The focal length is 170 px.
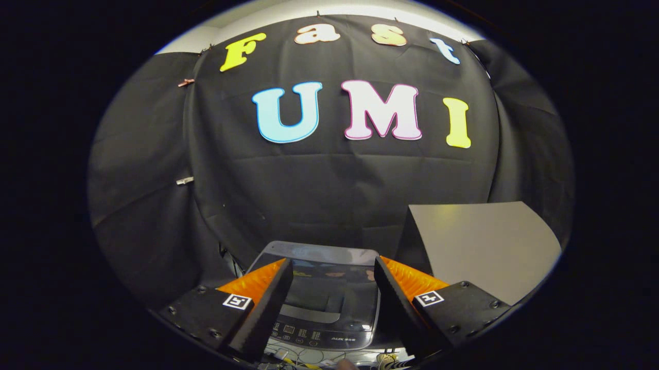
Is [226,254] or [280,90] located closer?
[280,90]

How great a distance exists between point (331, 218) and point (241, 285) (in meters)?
0.71

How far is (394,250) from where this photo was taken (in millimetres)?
848

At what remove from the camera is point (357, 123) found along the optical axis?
2.100 ft

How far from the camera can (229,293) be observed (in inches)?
2.91

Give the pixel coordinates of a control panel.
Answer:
(309, 335)

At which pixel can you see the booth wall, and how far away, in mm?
(334,180), 730 mm

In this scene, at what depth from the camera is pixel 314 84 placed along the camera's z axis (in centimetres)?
57.8

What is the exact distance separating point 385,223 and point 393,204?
117 millimetres

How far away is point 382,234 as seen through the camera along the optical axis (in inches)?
32.02

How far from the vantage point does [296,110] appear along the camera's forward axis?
2.047ft

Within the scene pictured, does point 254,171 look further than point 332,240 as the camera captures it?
No

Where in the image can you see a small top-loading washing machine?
[324, 298]

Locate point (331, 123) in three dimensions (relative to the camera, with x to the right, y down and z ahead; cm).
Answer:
(-0.7, -32.8, 64.4)

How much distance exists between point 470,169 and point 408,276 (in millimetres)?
887

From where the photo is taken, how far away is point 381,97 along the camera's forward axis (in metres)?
0.59

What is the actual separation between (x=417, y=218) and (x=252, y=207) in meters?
0.77

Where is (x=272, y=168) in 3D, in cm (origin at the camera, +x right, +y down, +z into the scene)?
(-27.2, -12.1, 71.9)

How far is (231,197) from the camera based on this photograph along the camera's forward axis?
783mm

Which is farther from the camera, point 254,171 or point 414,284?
point 254,171
